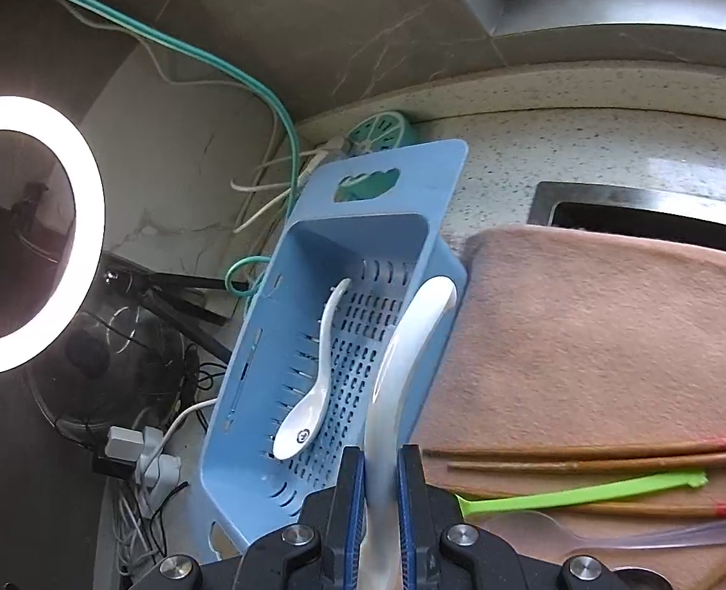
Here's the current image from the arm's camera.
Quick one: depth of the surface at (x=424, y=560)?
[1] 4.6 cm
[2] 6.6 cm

2

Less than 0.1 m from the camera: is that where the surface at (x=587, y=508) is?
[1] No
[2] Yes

1

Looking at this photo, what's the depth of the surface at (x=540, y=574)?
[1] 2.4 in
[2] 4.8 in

1

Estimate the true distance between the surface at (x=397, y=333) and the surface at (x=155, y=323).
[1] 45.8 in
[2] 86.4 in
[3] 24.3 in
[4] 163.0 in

3

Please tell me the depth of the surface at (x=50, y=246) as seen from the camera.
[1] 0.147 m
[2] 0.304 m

2

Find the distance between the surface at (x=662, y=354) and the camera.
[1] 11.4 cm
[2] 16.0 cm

2

